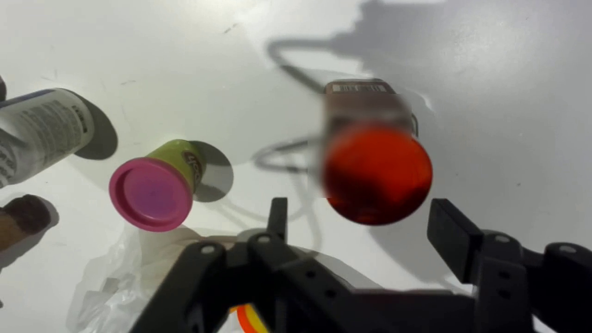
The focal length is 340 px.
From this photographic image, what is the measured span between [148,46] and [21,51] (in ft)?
0.295

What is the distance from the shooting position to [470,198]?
0.835ft

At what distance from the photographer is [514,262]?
10.2cm

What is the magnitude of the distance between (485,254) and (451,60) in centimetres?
14.5

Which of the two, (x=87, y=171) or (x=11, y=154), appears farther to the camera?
(x=87, y=171)

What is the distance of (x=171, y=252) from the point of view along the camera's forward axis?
267 mm

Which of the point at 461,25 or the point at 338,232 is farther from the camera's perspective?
the point at 338,232

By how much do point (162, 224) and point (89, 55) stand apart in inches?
4.89

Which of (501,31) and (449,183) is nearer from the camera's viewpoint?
(501,31)

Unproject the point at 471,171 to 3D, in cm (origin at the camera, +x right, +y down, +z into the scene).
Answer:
(12.6, 0.2, 24.4)

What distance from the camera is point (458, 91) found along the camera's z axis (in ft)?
0.724

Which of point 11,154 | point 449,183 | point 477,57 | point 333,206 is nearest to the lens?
point 333,206

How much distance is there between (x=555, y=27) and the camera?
200 millimetres

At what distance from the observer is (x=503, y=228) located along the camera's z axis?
26.4 centimetres

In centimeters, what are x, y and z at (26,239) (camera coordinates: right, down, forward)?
(-24.4, 6.4, 30.5)

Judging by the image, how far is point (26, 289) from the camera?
33.4cm

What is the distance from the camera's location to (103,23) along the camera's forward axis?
21.9 cm

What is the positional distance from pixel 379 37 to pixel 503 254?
0.488 feet

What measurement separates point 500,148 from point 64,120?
0.959 feet

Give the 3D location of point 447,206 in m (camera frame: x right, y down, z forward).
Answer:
(0.066, 0.016, 0.150)

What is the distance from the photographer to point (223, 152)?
0.253 metres

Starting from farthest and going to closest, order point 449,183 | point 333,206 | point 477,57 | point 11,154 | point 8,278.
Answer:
point 8,278 → point 449,183 → point 477,57 → point 11,154 → point 333,206

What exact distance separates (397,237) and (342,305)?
20.8 centimetres
